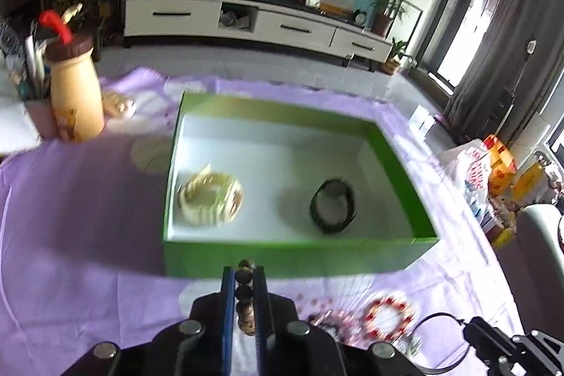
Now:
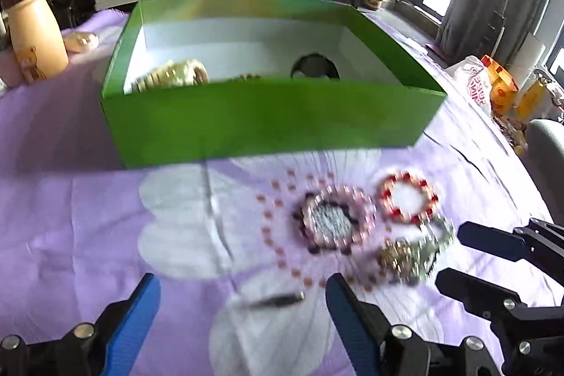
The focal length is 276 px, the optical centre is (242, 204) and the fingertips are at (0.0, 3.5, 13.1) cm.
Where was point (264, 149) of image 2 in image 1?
[282, 274]
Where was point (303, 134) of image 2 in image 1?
[314, 267]
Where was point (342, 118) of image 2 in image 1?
[348, 259]
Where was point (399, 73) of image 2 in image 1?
[404, 205]
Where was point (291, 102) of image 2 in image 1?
[312, 257]
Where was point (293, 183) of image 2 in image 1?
[300, 307]
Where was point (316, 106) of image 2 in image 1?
[329, 255]
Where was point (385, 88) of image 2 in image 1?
[389, 238]
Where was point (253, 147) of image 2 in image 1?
[274, 272]
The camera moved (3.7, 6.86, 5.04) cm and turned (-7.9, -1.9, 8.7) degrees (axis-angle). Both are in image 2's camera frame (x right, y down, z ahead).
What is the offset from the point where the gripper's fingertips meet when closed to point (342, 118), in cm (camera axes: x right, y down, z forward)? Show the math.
Same point in image 1: (348, 259)
Lens distortion: too large to triangulate
Estimated depth ≈ 19.2 cm
Right of the camera ≈ 7.6 cm
Down from the camera ≈ -6.5 cm
Offset = (right, down, depth) - fingertips = (7.6, -6.5, 19.2) - (0.0, 3.5, 13.1) = (7.6, -10.0, 6.1) cm
Between the fingers? no
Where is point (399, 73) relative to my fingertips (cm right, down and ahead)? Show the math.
Same point in image 1: (404, 205)
Lens distortion: too large to triangulate
Estimated depth ≈ 23.5 cm
Right of the camera ≈ 16.7 cm
Down from the camera ≈ -13.9 cm
Offset = (right, down, depth) - fingertips = (16.7, -13.9, 23.5) - (0.0, 3.5, 13.1) = (16.7, -17.4, 10.4) cm
Between the fingers? no
